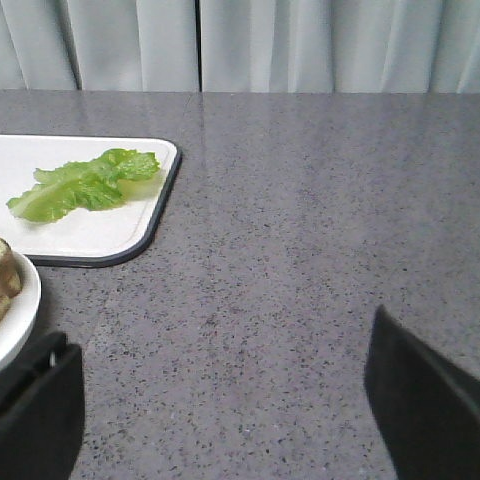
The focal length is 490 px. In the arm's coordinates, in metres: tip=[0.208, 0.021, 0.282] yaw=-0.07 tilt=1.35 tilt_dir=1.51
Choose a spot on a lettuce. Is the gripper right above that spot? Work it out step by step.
Lettuce: at (86, 184)
Going straight down, the gripper lands: below the image
Gap right in the image: about -0.136 m
Gap up in the image: about 0.356 m
Image right, in the arm's axes = (cos(yaw), sin(yaw)) = (cos(-0.07), sin(-0.07)) = (0.998, -0.070)
Image up, in the arm's axes = (-sin(yaw), cos(yaw)) = (0.070, 0.998)
Move = gap right * image right + gap up * image up = -0.136 * (0.998, -0.070) + 0.356 * (0.070, 0.998) = (-0.111, 0.365) m
New position = tip + move = (0.208, 0.021) + (-0.111, 0.365) = (0.097, 0.386) m
Length of the move = sqrt((-0.111)^2 + 0.365^2) = 0.382 m
Lined up (within 0.02 m)? 0.382 >= 0.02, so no
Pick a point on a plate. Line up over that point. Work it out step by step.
Plate: at (6, 341)
Going straight down, the gripper lands: below the image
Gap right in the image: about -0.155 m
Gap up in the image: about 0.165 m
Image right, in the arm's axes = (cos(yaw), sin(yaw)) = (cos(-0.07), sin(-0.07)) = (0.998, -0.070)
Image up, in the arm's axes = (-sin(yaw), cos(yaw)) = (0.070, 0.998)
Move = gap right * image right + gap up * image up = -0.155 * (0.998, -0.070) + 0.165 * (0.070, 0.998) = (-0.143, 0.176) m
New position = tip + move = (0.208, 0.021) + (-0.143, 0.176) = (0.065, 0.197) m
Length of the move = sqrt((-0.143)^2 + 0.176^2) = 0.227 m
Lined up to begin with (within 0.02 m)? 0.227 >= 0.02, so no
